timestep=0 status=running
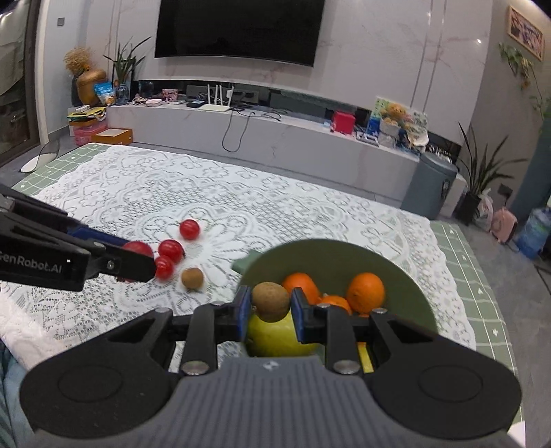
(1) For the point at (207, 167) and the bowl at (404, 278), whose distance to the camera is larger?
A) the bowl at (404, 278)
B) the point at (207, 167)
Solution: B)
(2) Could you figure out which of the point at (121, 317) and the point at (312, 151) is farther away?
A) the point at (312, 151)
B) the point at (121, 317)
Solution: A)
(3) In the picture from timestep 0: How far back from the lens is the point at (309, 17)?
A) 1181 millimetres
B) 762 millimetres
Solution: A)
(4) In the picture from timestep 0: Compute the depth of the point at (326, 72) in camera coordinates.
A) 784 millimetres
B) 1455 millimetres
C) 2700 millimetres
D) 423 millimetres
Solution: B)
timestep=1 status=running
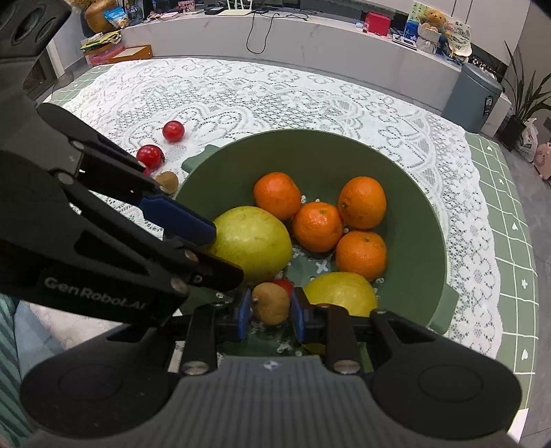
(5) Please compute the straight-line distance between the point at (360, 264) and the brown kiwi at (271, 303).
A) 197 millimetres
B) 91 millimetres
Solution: B)
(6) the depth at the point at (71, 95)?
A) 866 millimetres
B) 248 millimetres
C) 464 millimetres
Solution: C)
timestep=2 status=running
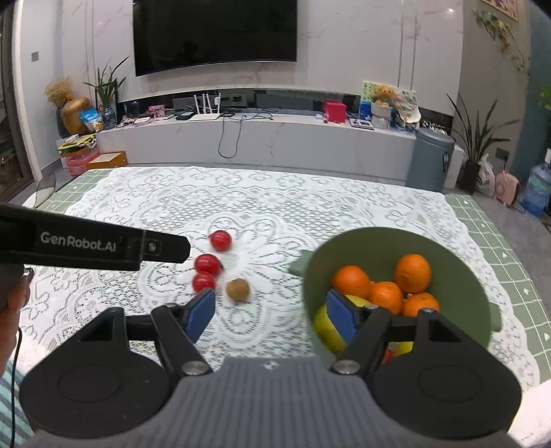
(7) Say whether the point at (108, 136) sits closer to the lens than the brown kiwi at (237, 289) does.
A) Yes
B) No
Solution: B)
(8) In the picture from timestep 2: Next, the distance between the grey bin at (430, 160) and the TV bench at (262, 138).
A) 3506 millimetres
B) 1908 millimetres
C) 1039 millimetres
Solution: C)
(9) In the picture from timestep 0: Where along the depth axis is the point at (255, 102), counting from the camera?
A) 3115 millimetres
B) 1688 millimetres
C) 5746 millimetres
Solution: B)
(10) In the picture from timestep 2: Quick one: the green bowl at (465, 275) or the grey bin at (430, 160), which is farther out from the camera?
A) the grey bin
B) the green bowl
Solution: A)
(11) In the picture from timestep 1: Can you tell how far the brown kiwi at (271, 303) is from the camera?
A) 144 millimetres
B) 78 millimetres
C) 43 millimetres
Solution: A)
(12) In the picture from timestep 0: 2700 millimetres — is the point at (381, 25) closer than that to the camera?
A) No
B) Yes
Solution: B)
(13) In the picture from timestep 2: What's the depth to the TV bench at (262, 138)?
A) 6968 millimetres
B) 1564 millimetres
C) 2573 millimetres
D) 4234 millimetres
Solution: B)
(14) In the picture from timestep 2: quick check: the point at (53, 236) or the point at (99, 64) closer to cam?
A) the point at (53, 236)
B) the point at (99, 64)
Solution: A)
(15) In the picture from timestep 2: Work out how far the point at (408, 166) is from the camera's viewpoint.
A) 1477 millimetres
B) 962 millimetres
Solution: A)
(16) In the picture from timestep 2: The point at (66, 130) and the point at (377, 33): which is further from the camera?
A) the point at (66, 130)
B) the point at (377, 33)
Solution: A)
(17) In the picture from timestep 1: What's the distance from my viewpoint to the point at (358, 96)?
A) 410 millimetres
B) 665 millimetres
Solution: A)
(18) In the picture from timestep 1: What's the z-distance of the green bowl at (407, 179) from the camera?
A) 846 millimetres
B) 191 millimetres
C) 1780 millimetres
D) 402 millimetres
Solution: B)
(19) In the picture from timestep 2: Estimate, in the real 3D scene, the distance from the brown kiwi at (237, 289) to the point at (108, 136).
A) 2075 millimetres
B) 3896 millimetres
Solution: A)
